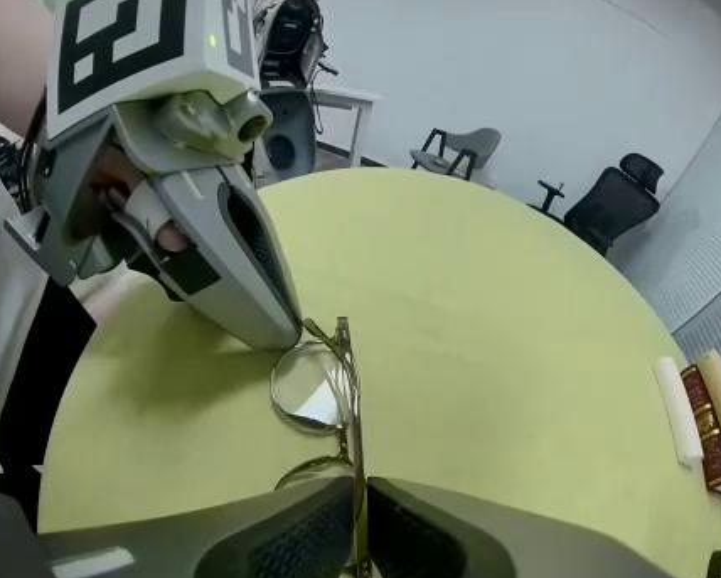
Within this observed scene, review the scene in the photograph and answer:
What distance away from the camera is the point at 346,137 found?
2666 mm

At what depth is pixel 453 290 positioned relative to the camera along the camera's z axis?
0.239 m

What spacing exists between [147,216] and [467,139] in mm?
2159

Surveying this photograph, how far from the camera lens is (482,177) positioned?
210.9cm

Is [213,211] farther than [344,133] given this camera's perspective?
No

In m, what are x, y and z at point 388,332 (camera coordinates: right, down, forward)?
(0.021, 0.032, 0.184)

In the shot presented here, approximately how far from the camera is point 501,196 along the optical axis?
0.530 meters

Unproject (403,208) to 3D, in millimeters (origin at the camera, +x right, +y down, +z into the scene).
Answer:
(58, -112, 349)

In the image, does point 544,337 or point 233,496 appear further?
point 544,337

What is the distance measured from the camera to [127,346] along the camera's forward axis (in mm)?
135

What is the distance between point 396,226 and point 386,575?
1.012 ft

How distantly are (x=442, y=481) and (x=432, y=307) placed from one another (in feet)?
0.451

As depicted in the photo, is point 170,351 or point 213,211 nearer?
point 213,211

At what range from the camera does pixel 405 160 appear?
2452 millimetres

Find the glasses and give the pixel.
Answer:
(317,388)

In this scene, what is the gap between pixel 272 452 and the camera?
111mm

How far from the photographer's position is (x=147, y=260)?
13.0 centimetres

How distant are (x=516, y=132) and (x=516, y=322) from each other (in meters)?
2.259
